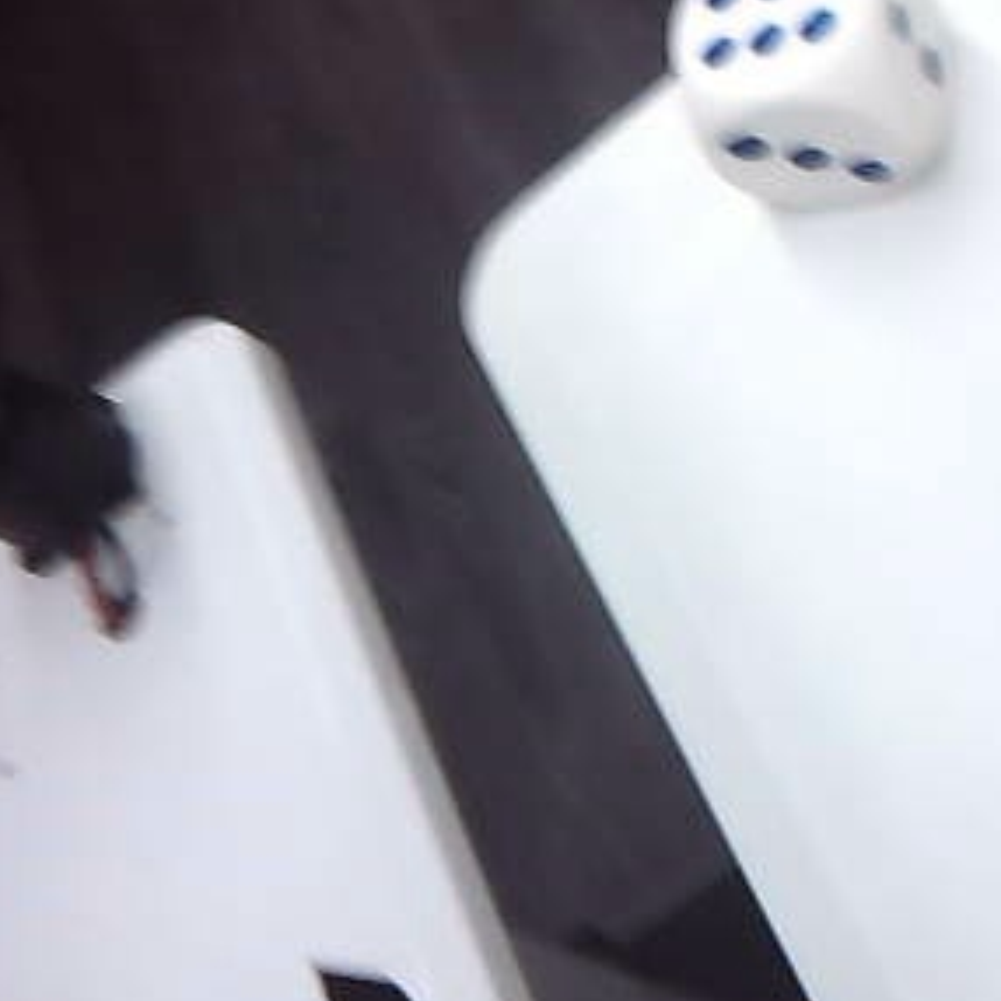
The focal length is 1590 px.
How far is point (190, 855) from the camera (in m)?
0.591
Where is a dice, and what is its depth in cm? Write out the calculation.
Pixel: (806, 29)
Edges: (688, 105), (941, 21)
Apparent size = √((941 − 688)² + (105 − 21)²) = 267 px
Real size ≈ 10.2 cm
Distance from the camera = focal length × real size ÷ apparent size = 1590 × 10.2 ÷ 267 = 60.7 cm
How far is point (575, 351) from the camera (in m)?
0.662
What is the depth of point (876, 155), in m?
0.588
